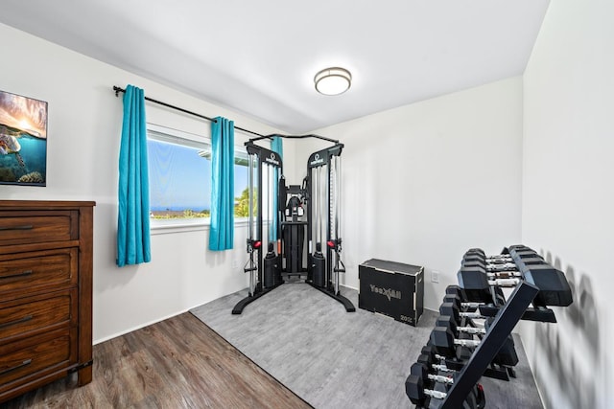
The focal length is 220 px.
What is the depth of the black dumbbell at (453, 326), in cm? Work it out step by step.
Edge pixels: (437, 318), (484, 334)
Real size ≈ 23.4 cm
Apparent size = √((484 − 437)² + (334 − 318)²) = 50 px
Distance = focal length × real size ÷ apparent size = 220 × 23.4 ÷ 50 = 103.0 cm
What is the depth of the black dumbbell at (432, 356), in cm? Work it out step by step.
Edge pixels: (420, 351), (455, 369)
Real size ≈ 18.8 cm
Apparent size = √((455 − 420)² + (369 − 351)²) = 39 px
Distance = focal length × real size ÷ apparent size = 220 × 18.8 ÷ 39 = 106.1 cm
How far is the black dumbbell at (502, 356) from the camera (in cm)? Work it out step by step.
Edge pixels: (430, 340), (516, 352)
Real size ≈ 38.1 cm
Apparent size = √((516 − 430)² + (352 − 340)²) = 87 px
Distance = focal length × real size ÷ apparent size = 220 × 38.1 ÷ 87 = 96.3 cm
